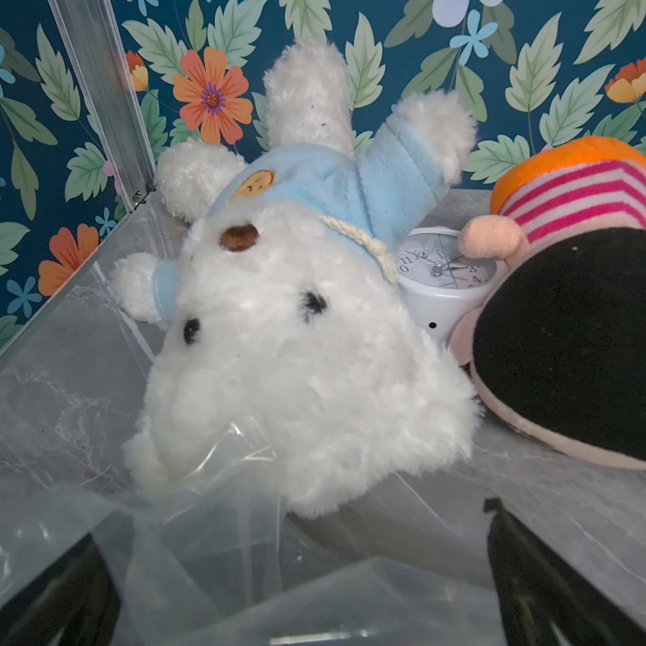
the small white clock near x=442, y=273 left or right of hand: right
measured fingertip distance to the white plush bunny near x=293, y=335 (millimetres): 58
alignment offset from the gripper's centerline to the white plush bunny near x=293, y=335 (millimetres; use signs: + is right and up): (-9, 27)
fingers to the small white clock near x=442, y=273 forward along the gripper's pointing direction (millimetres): 155
